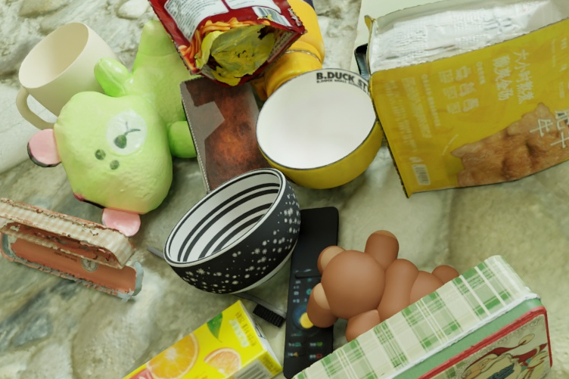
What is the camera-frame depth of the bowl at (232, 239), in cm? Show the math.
Edges: (179, 277), (288, 181)
Real size parallel to the image plane ~ 12.4 cm
Apparent size = sqrt((288 - 179)**2 + (277 - 181)**2) = 145 px
Focal length ~ 690 px
Depth = focal length * real size / apparent size = 690 * 12.4 / 145 = 59.0 cm
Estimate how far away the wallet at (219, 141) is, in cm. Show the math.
Edges: (198, 77), (227, 181)
Real size parallel to the image plane ~ 10.4 cm
Apparent size = sqrt((227 - 198)**2 + (181 - 77)**2) = 108 px
Depth = focal length * real size / apparent size = 690 * 10.4 / 108 = 66.4 cm
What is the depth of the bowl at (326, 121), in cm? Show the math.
Edges: (255, 131), (382, 131)
Real size parallel to the image plane ~ 11.8 cm
Apparent size = 382 - 255 = 127 px
Depth = focal length * real size / apparent size = 690 * 11.8 / 127 = 64.1 cm
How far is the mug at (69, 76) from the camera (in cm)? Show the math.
Edges: (17, 108), (106, 43)
Real size parallel to the image plane ~ 12.4 cm
Apparent size = sqrt((106 - 17)**2 + (108 - 43)**2) = 110 px
Depth = focal length * real size / apparent size = 690 * 12.4 / 110 = 77.8 cm
